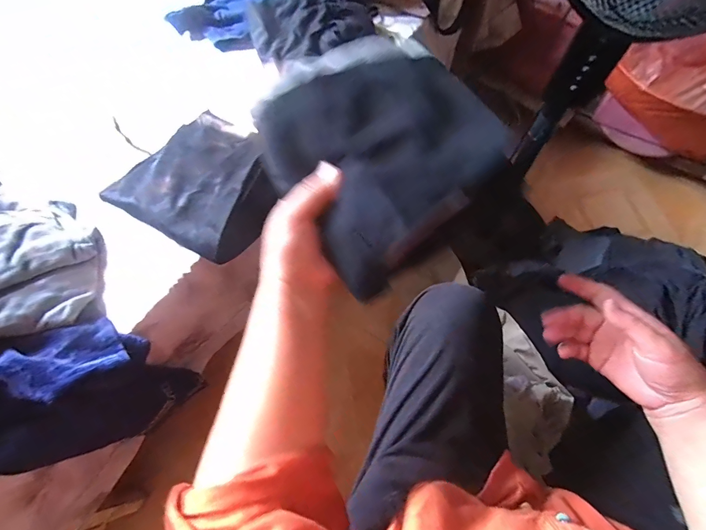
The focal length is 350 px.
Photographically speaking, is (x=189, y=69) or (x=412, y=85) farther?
(x=189, y=69)

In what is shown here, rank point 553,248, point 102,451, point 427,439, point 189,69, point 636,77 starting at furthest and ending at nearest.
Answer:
1. point 553,248
2. point 636,77
3. point 189,69
4. point 102,451
5. point 427,439

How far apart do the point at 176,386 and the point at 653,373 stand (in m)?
0.621

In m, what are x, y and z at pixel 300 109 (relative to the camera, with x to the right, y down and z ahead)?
(-0.047, -0.140, 0.317)

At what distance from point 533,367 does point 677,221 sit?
0.865m

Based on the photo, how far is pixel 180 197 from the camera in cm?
53.4

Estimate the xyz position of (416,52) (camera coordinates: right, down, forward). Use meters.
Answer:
(0.068, -0.228, 0.379)

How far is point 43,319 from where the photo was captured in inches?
18.21

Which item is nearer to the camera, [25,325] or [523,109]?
[25,325]

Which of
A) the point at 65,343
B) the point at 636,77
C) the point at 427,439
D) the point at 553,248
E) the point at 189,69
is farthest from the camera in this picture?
the point at 553,248

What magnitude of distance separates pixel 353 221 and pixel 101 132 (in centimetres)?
62.2

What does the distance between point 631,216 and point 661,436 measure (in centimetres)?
96.5

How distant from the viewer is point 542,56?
97.7 centimetres

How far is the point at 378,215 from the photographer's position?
1.026 feet

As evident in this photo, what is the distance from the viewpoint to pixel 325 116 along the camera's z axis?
1.049 feet

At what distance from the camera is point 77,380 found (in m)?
0.409

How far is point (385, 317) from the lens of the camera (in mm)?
980

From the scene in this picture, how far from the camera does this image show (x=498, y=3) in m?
0.922

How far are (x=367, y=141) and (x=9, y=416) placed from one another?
0.539 m

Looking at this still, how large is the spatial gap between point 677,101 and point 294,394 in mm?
1015

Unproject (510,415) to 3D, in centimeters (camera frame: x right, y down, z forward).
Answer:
(32.7, 31.1, 73.2)

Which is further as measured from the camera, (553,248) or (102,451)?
(553,248)

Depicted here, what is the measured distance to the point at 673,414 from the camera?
354mm
